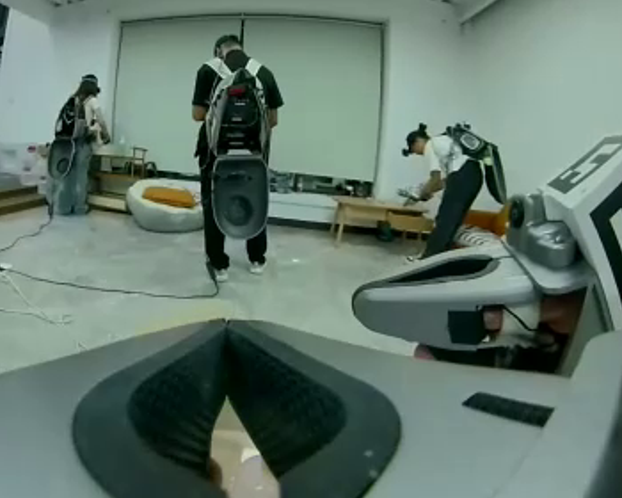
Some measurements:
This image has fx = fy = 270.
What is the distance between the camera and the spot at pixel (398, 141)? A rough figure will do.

10ft

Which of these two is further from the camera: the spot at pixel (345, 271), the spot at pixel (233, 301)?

the spot at pixel (345, 271)

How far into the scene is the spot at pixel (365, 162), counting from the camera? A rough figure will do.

11ft

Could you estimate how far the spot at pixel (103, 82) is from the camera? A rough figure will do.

8ft

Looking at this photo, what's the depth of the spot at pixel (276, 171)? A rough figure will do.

11ft

